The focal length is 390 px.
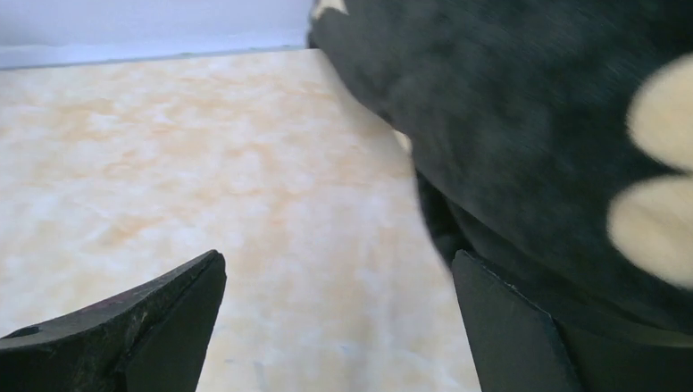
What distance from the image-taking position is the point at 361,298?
305mm

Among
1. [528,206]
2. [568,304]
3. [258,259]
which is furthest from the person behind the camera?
[258,259]

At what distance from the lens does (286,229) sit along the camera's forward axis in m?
0.348

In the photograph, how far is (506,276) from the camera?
4.44 inches

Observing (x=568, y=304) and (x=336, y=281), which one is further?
(x=336, y=281)

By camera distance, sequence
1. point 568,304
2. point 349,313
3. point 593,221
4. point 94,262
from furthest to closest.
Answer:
1. point 94,262
2. point 349,313
3. point 593,221
4. point 568,304

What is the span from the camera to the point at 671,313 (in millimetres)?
140

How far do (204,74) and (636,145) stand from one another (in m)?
0.463

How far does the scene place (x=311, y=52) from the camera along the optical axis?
472 millimetres

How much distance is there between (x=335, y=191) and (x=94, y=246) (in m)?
0.239

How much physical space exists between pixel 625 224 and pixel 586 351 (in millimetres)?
105

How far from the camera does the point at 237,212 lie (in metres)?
0.367

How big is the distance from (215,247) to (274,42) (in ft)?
0.941

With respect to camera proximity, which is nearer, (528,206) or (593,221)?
(593,221)

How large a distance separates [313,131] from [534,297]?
13.08 inches

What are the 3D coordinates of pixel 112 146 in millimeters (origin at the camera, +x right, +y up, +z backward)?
(-267, 56, -440)

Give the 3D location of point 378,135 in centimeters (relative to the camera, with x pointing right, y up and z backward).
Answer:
(3.2, 6.1, -38.8)

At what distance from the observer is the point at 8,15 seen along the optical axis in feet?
1.716

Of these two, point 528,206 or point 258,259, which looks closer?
point 528,206

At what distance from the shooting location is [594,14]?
14.9cm

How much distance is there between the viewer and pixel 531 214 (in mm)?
190

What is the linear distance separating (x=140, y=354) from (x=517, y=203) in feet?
0.584

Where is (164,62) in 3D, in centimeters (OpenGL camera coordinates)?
(-23.8, 17.5, -50.8)
